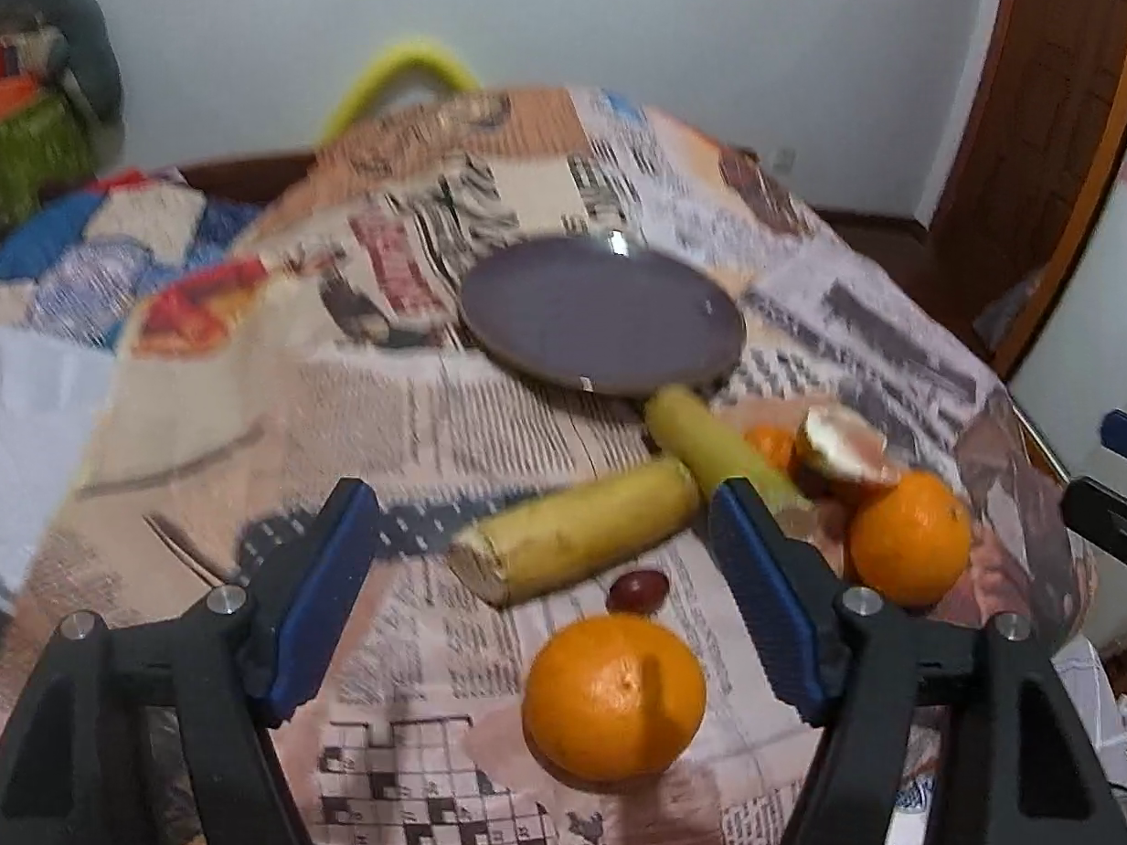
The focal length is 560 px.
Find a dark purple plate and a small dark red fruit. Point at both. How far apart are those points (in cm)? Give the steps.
Dark purple plate: at (608, 315), depth ≈ 39.4 cm
Small dark red fruit: at (638, 591), depth ≈ 21.1 cm
Difference across the image ≈ 12.0 cm
Depth difference = 39.4 - 21.1 = 18.3 cm
Distance = sqrt(difference across the image^2 + depth difference^2) = sqrt(12.0^2 + 18.3^2) = 21.9 cm
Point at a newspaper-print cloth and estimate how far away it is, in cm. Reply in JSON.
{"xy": [308, 360], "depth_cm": 30.6}
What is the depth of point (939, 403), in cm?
37.4
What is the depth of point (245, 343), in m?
0.329
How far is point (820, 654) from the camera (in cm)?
6.2
